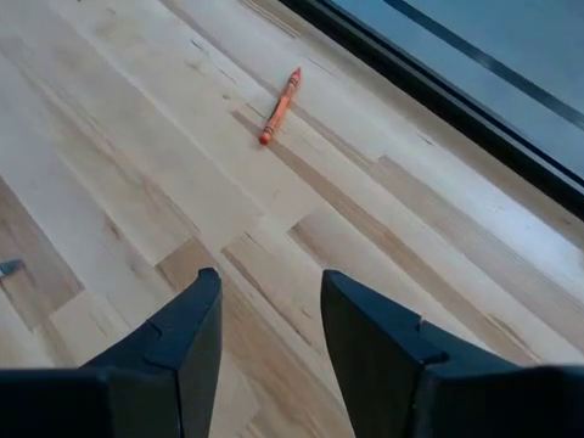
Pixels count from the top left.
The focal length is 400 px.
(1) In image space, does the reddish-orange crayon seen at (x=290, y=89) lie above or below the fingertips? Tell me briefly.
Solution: The reddish-orange crayon seen at (x=290, y=89) appears above the fingertips in the photo.
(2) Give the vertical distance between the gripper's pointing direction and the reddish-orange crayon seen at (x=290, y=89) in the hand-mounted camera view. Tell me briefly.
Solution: Offset is 4.1 cm up.
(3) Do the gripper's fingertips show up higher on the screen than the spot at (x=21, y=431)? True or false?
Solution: True.
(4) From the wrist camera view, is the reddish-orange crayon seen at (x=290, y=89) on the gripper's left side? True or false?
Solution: false
